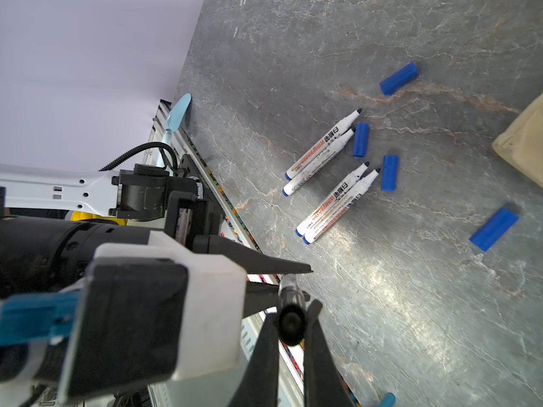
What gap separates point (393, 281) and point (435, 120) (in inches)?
6.08

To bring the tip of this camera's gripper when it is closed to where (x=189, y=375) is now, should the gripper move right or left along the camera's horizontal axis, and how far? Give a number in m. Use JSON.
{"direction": "left", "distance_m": 0.030}

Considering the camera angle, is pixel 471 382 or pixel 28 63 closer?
pixel 471 382

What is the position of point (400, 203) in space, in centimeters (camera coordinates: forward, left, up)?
(22.5, -13.3, 0.0)

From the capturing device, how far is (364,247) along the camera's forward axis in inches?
9.87

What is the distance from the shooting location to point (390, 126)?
0.759ft

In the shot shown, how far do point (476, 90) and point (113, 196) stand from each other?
46.7cm

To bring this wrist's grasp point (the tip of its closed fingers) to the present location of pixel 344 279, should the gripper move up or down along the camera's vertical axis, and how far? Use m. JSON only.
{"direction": "down", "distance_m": 0.037}

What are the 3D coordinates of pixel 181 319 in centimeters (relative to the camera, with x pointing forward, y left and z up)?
(7.1, 2.6, -3.2)

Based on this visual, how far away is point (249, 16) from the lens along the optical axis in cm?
39.3

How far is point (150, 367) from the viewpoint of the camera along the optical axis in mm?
66

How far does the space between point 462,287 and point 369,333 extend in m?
0.10

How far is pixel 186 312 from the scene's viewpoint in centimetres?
7.2

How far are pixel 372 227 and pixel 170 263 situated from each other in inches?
8.76

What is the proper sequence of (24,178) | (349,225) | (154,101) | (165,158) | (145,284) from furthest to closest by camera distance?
(154,101) > (165,158) > (24,178) > (349,225) > (145,284)

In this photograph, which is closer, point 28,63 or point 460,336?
point 460,336

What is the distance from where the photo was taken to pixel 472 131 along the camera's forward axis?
7.24 inches

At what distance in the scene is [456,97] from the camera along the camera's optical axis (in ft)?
0.63

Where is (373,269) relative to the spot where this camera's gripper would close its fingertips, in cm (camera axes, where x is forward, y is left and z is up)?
(14.9, -10.5, -2.0)

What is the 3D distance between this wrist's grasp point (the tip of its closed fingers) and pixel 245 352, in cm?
33.8

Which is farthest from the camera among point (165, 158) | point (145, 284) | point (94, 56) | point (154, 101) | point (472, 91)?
point (154, 101)

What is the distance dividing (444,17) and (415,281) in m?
0.24

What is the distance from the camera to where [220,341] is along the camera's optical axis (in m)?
0.08

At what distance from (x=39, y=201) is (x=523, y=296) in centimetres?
54.4

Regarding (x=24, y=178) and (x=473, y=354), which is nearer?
(x=473, y=354)

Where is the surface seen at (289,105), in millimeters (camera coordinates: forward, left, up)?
(329, -28, 134)

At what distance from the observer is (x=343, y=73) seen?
0.27 metres
